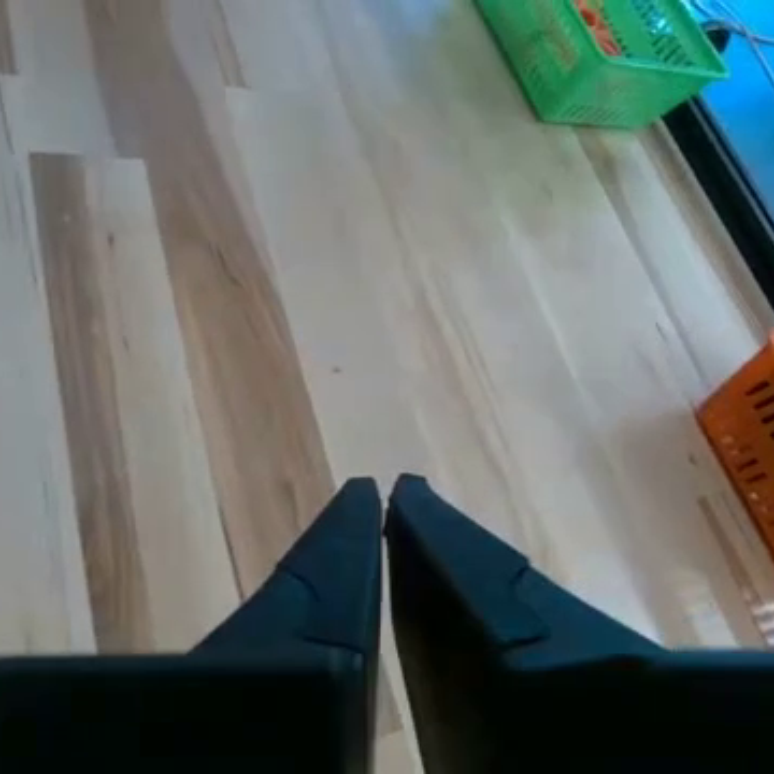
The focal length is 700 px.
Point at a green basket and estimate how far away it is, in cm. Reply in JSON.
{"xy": [585, 87], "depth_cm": 38.3}
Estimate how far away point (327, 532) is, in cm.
8.2
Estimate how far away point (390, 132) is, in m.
0.353
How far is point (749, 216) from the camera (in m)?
0.428
